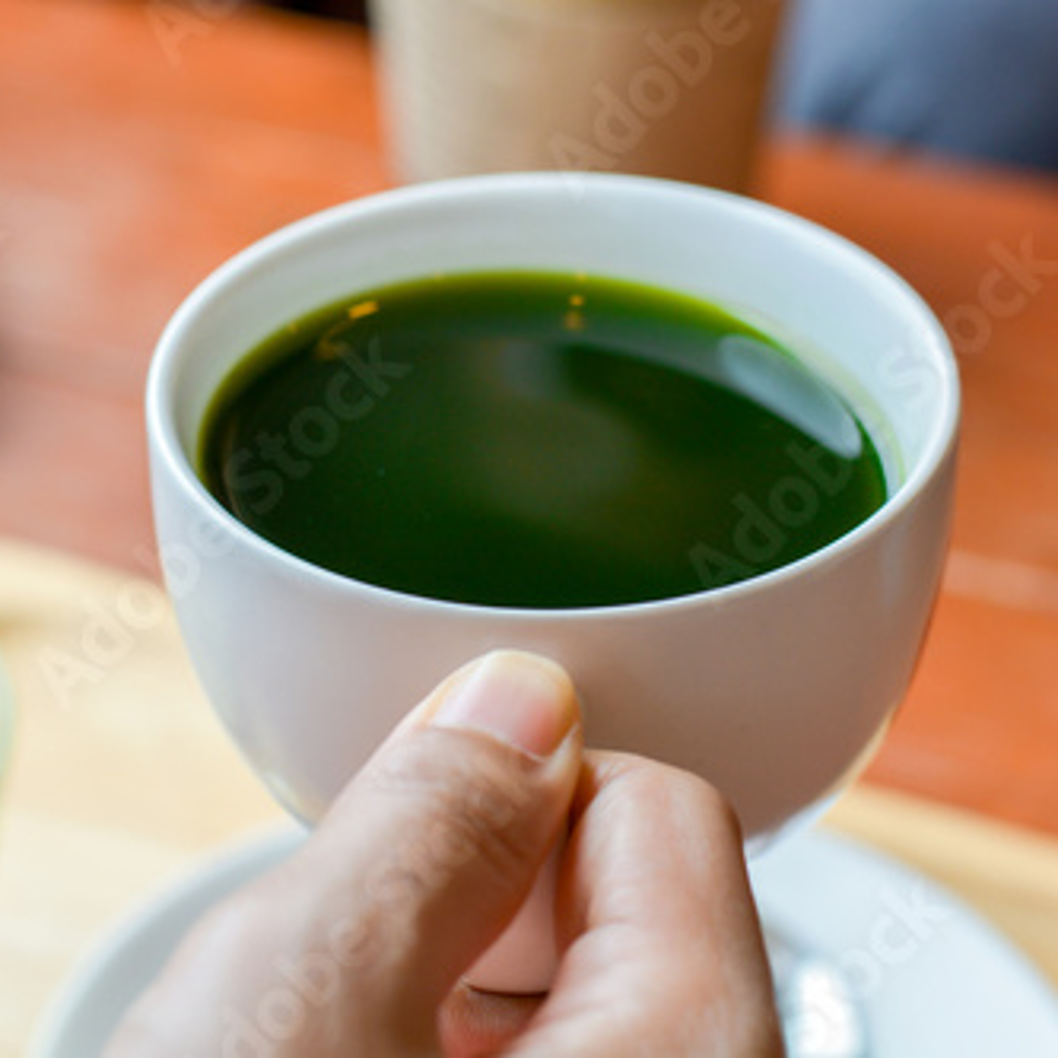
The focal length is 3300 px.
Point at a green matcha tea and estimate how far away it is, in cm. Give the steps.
Position in the image: (538, 446)
Edges: (201, 433), (881, 465)
Apparent span = sqrt((881 - 201)**2 + (465 - 433)**2) = 681 px
Physical span ~ 8.4 cm
Distance = focal length * physical span / apparent span = 3300 * 8.4 / 681 = 40.7 cm
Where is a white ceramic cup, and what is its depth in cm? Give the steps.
Position in the image: (630, 665)
Edges: (154, 500), (948, 506)
Apparent span = sqrt((948 - 154)**2 + (506 - 500)**2) = 794 px
Physical span ~ 9.1 cm
Distance = focal length * physical span / apparent span = 3300 * 9.1 / 794 = 37.8 cm
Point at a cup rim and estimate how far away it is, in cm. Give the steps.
Position in the image: (541, 185)
Edges: (154, 370), (954, 389)
Apparent span = sqrt((954 - 154)**2 + (389 - 370)**2) = 800 px
Physical span ~ 9.4 cm
Distance = focal length * physical span / apparent span = 3300 * 9.4 / 800 = 38.8 cm
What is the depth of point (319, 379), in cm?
41.7
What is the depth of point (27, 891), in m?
0.503
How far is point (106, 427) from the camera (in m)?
0.609
